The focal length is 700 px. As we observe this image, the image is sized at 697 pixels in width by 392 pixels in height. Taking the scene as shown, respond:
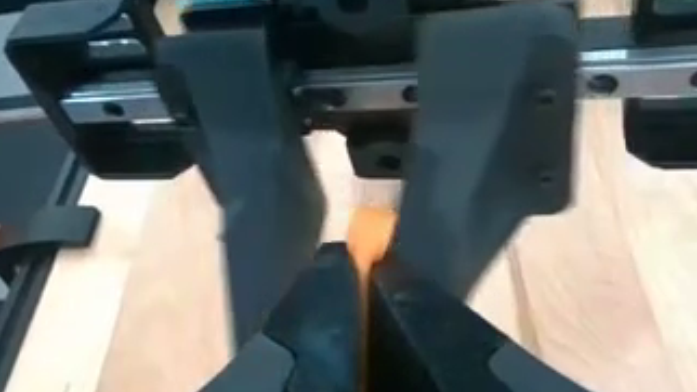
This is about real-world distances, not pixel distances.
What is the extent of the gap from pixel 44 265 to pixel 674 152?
0.30m

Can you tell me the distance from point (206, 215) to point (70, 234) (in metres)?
0.07

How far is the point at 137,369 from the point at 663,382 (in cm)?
21.1

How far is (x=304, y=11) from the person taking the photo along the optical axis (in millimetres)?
159

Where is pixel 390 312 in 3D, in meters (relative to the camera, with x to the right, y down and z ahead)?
(0.005, 0.014, 0.084)

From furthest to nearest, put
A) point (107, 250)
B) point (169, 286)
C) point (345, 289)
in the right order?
1. point (107, 250)
2. point (169, 286)
3. point (345, 289)

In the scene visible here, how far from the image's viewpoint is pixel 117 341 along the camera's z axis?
318 millimetres

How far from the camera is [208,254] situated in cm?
34.7

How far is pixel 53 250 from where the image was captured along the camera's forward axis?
36.2 cm

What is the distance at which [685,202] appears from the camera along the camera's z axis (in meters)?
0.33

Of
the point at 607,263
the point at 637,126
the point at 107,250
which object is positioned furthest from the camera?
the point at 107,250

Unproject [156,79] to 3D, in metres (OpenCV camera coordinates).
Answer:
(-0.043, -0.026, 0.155)

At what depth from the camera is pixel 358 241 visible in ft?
0.34

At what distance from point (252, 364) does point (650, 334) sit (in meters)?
0.26

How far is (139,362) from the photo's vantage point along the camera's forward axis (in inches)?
12.16

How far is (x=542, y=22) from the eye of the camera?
0.13 metres

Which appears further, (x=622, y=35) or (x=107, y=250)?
(x=107, y=250)

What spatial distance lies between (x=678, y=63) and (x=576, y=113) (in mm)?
25

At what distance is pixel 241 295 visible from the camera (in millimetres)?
132

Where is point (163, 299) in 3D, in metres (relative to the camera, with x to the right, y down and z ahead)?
(-0.088, 0.049, 0.331)

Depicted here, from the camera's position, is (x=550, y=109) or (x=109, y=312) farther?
(x=109, y=312)

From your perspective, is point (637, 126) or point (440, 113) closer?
point (440, 113)
